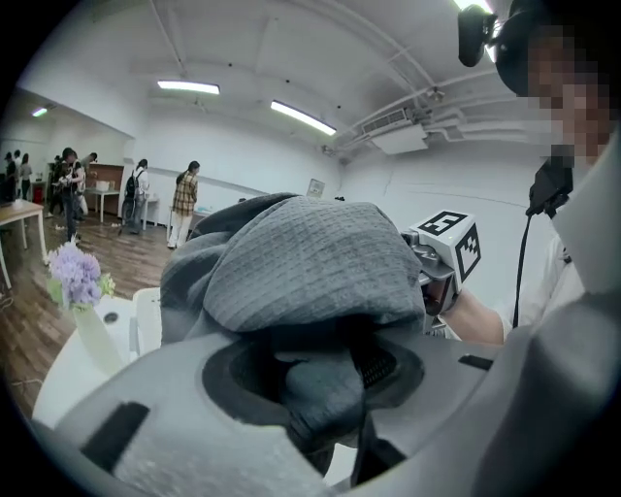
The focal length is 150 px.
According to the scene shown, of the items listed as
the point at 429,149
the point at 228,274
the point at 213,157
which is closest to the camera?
the point at 228,274

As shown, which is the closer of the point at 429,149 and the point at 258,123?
the point at 429,149

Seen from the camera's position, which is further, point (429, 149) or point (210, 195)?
point (210, 195)

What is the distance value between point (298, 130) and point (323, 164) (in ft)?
3.906

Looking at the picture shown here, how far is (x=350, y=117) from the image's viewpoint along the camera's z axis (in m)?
2.110

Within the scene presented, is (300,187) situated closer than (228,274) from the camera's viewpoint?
No

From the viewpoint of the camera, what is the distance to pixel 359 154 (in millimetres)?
3417

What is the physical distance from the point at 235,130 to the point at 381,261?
434.3 centimetres

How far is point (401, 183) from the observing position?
2.349m

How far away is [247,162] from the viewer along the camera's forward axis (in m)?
3.140

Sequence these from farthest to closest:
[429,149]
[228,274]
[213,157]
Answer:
[213,157] → [429,149] → [228,274]

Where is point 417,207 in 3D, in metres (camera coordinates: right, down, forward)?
(1.756, -0.672, 2.027)

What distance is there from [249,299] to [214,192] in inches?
158.50

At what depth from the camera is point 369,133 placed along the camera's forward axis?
80.41 inches

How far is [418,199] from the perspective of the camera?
2018mm

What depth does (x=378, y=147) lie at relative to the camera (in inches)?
90.50

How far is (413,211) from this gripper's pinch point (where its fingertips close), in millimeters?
2691

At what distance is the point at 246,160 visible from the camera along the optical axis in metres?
3.115

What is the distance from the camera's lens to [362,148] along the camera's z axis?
3.088 m

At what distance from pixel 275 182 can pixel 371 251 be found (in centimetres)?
398.6

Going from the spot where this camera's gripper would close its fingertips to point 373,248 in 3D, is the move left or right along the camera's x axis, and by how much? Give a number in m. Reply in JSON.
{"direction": "right", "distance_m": 0.020}

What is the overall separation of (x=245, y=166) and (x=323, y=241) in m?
4.009

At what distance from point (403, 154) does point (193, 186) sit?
13.144 ft

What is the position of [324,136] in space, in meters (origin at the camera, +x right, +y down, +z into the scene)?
(0.353, -2.705, 3.016)

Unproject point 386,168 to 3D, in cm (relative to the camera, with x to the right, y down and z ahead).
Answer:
(163.0, -170.4, 267.9)

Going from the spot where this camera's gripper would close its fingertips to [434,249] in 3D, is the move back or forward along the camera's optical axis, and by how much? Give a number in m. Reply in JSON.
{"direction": "forward", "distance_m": 0.031}

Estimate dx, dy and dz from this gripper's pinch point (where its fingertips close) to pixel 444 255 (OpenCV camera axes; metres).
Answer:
(0.139, -0.045, 0.016)
